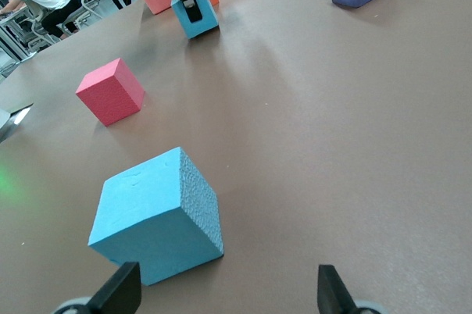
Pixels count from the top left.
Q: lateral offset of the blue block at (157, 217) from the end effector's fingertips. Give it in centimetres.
left 4.3 cm
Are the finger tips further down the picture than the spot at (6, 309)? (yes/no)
no
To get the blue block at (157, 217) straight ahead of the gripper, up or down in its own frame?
up
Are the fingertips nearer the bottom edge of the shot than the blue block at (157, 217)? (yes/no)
yes
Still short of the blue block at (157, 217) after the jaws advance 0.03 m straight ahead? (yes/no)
no
